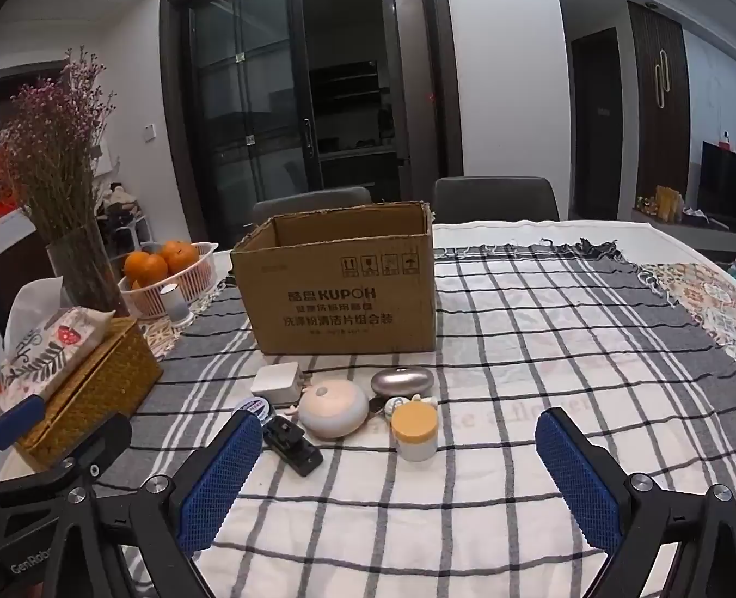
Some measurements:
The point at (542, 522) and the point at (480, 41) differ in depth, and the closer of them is the point at (542, 522).
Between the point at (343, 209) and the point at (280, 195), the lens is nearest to the point at (343, 209).
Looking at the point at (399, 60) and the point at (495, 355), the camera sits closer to the point at (495, 355).
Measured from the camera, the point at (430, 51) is 140.9 centimetres away.
